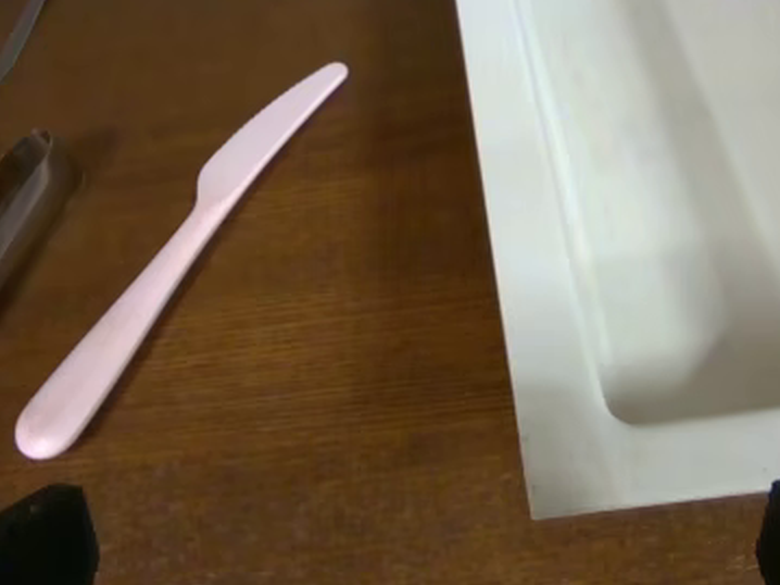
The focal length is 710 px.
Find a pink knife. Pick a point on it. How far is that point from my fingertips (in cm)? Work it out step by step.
Where the fingertips would meet: at (426, 519), depth ≈ 9.5 cm
Pink knife: at (51, 422), depth ≈ 21.5 cm
Ahead = object depth - fingertip depth = 21.5 - 9.5 = 12.0 cm
Right of the fingertips ≈ -11.6 cm
Down from the fingertips ≈ 1.3 cm
Straight-line distance = √(ahead² + right² + down²) = √(12.0² + (-11.6)² + 1.3²) = 16.7 cm
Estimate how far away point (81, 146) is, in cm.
28.3
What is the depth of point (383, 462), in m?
0.197
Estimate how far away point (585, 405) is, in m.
0.153
